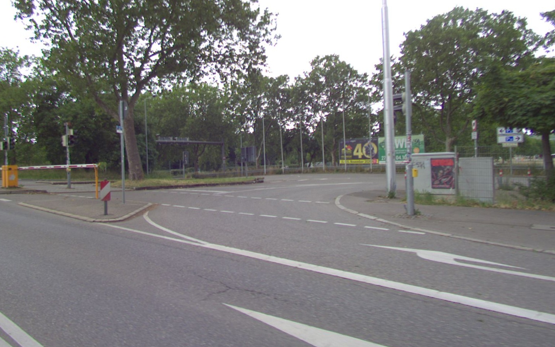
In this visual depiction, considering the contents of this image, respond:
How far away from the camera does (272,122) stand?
52.3 meters

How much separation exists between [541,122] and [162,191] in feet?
49.7

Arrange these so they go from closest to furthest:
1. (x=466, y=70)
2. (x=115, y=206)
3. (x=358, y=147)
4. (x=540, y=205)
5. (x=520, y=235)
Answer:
(x=520, y=235) < (x=540, y=205) < (x=115, y=206) < (x=466, y=70) < (x=358, y=147)

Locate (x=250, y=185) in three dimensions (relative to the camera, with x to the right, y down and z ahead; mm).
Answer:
(-1646, 675, 22780)

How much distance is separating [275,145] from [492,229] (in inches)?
1855

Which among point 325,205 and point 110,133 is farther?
point 110,133

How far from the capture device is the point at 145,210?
10792mm

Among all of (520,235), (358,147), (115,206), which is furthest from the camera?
(358,147)

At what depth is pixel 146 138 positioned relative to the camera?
126 ft

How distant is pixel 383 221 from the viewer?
9091mm

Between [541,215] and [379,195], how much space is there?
6.54 m

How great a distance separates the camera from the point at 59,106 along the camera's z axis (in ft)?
122

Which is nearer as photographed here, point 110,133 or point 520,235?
point 520,235

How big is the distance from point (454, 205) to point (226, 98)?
151 feet

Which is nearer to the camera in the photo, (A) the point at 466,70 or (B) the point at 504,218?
(B) the point at 504,218

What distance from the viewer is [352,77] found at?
43.5 metres

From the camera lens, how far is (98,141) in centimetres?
3482

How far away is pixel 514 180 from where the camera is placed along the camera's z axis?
11.0m

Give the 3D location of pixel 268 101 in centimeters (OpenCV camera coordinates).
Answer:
(-131, -952, 5169)

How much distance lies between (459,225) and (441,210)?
1972mm

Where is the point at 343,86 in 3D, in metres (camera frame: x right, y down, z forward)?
(7.74, -10.10, 46.17)

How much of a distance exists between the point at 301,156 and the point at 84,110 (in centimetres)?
2716

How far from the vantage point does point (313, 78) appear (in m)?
45.0
